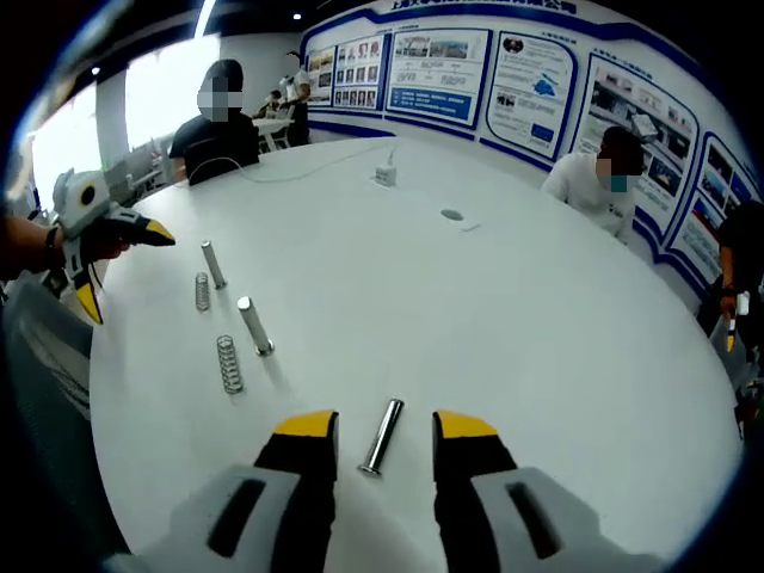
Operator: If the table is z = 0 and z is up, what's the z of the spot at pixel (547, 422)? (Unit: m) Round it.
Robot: 0.00 m.
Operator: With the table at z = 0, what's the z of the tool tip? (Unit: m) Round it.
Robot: 0.05 m.
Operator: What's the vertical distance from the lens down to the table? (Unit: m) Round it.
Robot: 0.18 m.
